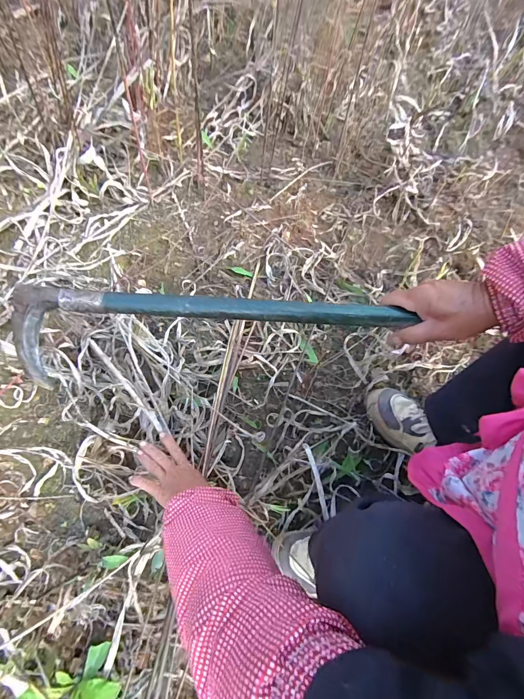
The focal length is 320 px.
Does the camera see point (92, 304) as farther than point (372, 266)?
No

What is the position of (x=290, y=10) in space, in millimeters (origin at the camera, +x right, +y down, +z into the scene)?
(58, -794, 857)

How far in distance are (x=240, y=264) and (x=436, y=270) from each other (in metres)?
0.449

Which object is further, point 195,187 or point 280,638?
point 195,187

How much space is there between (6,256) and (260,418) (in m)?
0.731

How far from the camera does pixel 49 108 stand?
80.7cm

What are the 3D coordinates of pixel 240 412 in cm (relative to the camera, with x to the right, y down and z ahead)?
(-5.0, 13.8, 66.9)

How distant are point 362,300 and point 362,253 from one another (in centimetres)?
14.1

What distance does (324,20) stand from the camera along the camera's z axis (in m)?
0.810

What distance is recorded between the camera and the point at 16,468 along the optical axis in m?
0.569

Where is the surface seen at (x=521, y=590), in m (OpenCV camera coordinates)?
(0.142, 0.136, 0.181)

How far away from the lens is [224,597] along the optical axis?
24.7 cm

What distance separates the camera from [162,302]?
363mm

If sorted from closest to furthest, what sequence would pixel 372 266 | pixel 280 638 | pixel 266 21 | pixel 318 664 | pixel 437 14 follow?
pixel 318 664 < pixel 280 638 < pixel 372 266 < pixel 266 21 < pixel 437 14

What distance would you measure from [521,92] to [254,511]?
4.725ft

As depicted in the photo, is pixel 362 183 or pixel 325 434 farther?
pixel 362 183

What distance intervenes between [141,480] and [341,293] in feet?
1.913

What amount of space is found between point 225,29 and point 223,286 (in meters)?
0.888

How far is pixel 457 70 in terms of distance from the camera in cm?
114.2

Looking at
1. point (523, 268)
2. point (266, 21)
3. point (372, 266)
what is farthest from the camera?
point (266, 21)

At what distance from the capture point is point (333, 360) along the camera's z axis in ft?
2.385

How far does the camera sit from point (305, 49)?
33.78 inches

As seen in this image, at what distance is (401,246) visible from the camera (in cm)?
85.2
